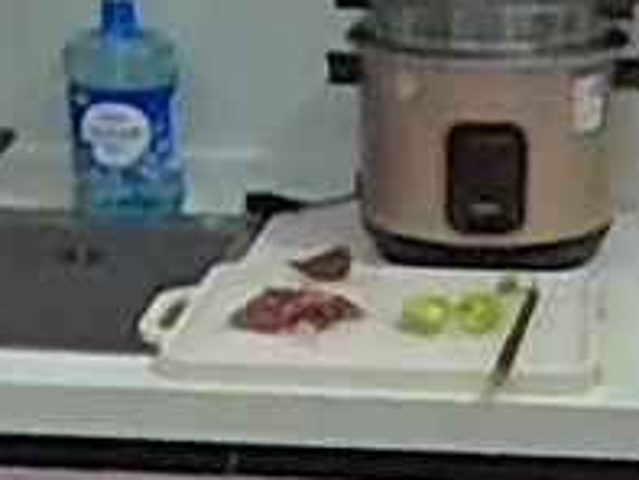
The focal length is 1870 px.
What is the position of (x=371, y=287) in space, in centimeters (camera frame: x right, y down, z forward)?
(4.6, 4.1, 164.9)

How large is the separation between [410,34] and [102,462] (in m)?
0.460

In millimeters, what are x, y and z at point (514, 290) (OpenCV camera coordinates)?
(164, 42, 1579)

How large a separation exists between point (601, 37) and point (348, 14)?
0.770ft

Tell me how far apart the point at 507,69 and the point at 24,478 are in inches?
21.18

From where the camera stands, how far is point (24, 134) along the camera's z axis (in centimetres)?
189.6

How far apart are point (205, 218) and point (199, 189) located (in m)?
0.031

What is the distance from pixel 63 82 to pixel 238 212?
0.701ft

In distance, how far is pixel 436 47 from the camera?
1.652m

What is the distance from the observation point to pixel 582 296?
1.550m

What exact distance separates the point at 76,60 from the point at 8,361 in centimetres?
43.3

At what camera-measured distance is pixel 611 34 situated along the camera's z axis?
68.85 inches

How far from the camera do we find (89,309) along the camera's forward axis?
6.363 ft

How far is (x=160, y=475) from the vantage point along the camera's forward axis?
1.533 m

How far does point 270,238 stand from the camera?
189.5 cm

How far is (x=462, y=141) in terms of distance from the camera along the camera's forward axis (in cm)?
168.1

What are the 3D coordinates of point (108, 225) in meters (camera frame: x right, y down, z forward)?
(-0.208, -0.014, 1.914)

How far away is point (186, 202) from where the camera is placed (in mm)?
1925
